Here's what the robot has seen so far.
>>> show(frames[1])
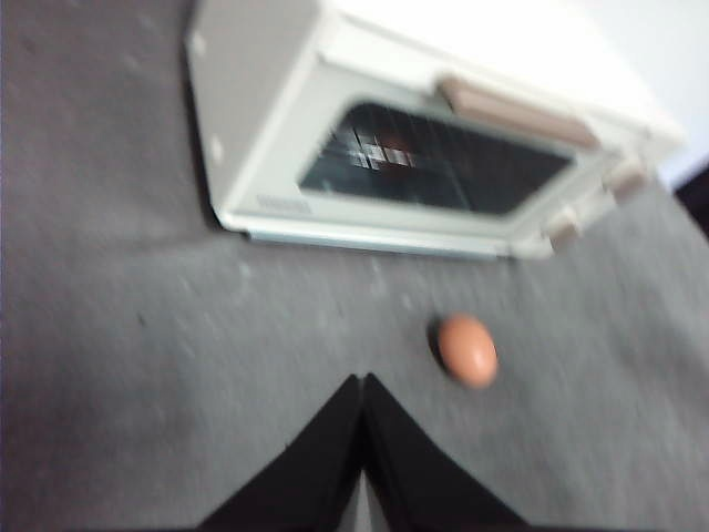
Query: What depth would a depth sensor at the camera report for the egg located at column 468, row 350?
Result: 16.1 in
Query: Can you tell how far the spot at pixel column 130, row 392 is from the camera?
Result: 11.4 in
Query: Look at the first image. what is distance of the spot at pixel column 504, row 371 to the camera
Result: 18.0 in
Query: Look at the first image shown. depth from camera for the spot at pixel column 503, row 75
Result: 11.9 in
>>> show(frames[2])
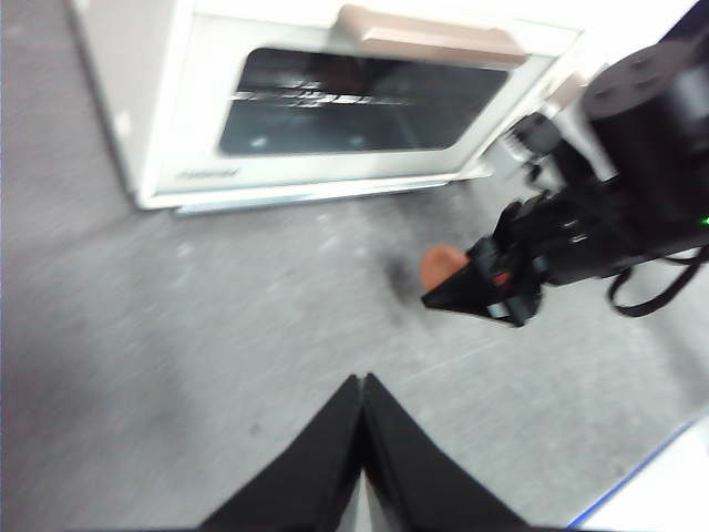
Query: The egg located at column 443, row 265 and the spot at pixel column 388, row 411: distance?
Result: 12.5 in
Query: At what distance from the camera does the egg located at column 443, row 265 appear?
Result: 16.1 in
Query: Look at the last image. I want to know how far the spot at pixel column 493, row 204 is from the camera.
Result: 22.3 in
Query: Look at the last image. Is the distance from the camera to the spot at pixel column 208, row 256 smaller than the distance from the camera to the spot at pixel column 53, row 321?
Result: Nope
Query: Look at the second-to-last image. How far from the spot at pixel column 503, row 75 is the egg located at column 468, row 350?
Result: 8.3 in
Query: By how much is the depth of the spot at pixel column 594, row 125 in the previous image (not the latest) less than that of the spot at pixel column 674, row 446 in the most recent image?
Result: 4.5 in
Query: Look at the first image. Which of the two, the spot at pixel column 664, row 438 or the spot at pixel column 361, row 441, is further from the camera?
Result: The spot at pixel column 664, row 438
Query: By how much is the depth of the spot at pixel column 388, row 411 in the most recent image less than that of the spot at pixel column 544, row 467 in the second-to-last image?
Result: 12.6 in
